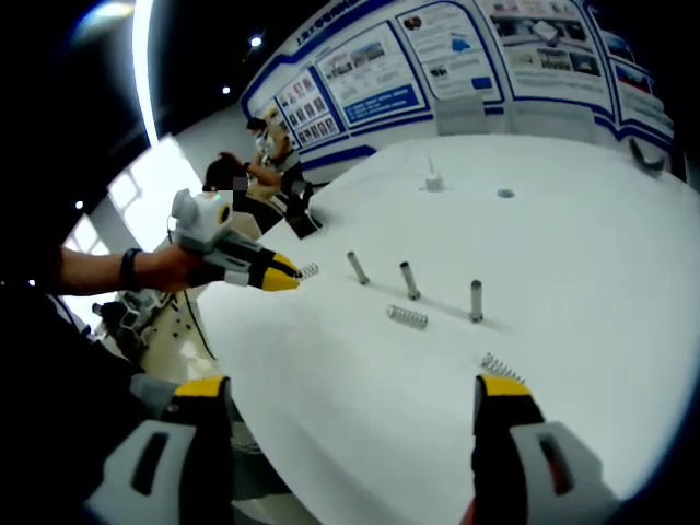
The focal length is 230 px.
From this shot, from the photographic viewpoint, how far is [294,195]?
640 millimetres

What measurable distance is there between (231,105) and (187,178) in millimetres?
1762

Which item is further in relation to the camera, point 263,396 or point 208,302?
point 208,302

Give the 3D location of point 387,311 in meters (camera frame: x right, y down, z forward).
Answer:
(0.044, 0.052, 0.291)

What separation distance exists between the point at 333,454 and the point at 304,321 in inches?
8.33

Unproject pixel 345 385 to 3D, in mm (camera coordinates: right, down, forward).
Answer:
(-10, 132, 242)

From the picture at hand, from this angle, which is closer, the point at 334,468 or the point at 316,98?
the point at 334,468

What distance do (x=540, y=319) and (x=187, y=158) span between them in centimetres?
488.2

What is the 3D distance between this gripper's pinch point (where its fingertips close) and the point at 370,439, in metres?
0.120

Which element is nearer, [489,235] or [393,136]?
[489,235]

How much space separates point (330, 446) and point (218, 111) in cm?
520.7

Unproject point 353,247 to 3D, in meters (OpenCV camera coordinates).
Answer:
(0.000, -0.046, 0.452)

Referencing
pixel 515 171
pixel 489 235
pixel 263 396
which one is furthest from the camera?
pixel 515 171

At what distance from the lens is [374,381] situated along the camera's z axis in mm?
233

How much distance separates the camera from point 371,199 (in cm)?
60.1

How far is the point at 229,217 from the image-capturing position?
0.873ft

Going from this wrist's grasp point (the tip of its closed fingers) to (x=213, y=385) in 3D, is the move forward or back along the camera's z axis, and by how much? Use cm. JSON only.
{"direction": "back", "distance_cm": 4.0}

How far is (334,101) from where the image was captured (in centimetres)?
228.6

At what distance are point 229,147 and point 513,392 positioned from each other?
4.975 m

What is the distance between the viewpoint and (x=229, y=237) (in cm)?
28.9

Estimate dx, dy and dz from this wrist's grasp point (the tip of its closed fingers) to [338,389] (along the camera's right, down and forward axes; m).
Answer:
(-0.022, 0.076, 0.115)

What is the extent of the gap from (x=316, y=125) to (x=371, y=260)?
319.6 centimetres

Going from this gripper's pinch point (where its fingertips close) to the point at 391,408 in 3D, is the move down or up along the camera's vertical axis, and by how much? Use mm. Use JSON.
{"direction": "down", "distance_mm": 78}

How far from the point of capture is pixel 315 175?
3745mm

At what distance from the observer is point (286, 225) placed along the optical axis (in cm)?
73.2

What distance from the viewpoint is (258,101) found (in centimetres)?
298.6

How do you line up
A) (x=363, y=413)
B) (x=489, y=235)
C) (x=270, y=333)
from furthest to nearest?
(x=270, y=333) > (x=489, y=235) > (x=363, y=413)
